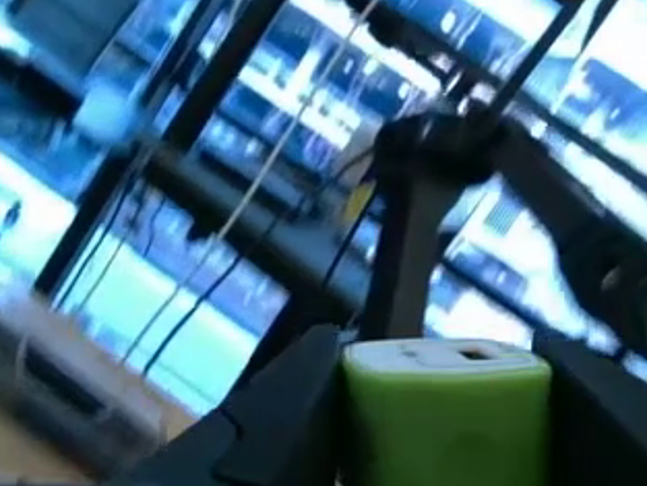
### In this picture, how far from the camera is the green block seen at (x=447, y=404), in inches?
3.3

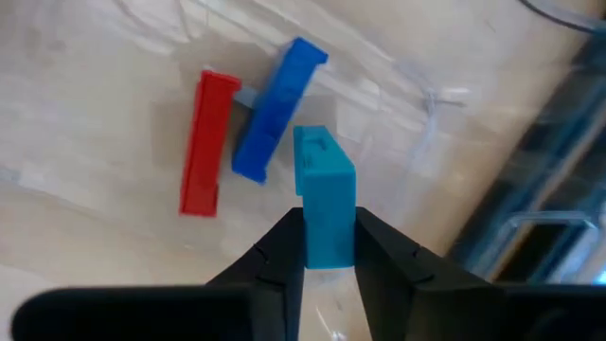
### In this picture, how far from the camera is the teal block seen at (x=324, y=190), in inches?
3.6

